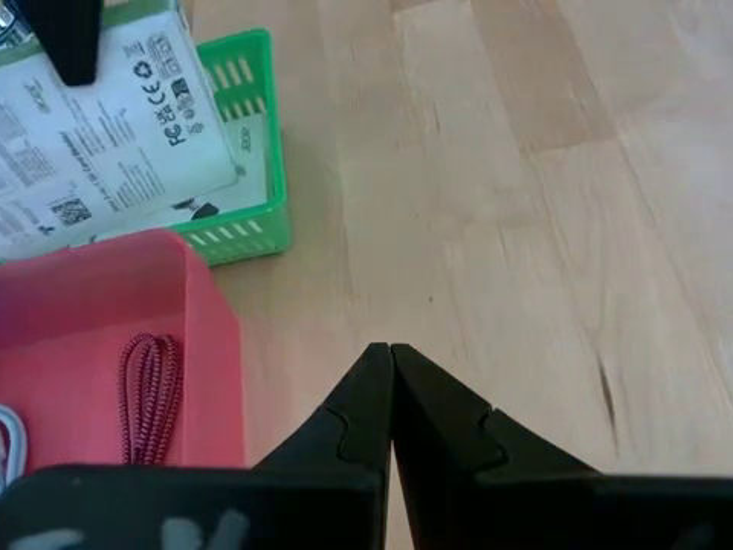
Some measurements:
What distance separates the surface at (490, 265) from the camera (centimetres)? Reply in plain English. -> In camera coordinates, the surface at (490, 265) has a depth of 23.9cm.
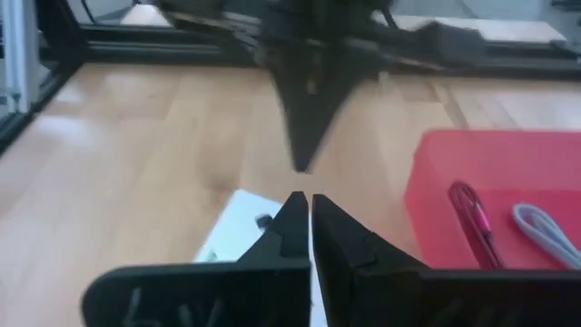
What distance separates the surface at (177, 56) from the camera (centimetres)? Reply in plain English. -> In camera coordinates, the surface at (177, 56) has a depth of 39.7cm.
